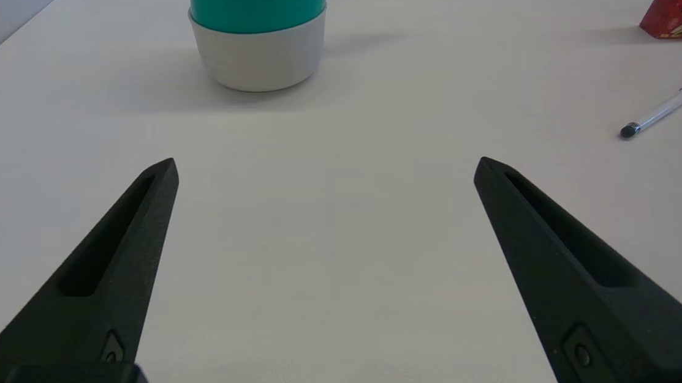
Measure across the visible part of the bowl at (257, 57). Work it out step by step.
Actual size ≈ 10.5 cm
Edge pixels: (198, 50), (321, 49)
Size in the image = √((321 − 198)² + (50 − 49)²) = 123 px
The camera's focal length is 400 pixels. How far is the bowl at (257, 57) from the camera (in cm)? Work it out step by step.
Depth = focal length × actual size / size in the image = 400 × 10.5 / 123 = 34.1 cm
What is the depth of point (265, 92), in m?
0.340
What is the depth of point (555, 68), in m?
0.350
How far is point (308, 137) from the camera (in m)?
0.297
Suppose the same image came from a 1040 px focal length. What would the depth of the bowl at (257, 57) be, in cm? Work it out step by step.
Depth = focal length × actual size / size in the image = 1040 × 10.5 / 123 = 88.8 cm
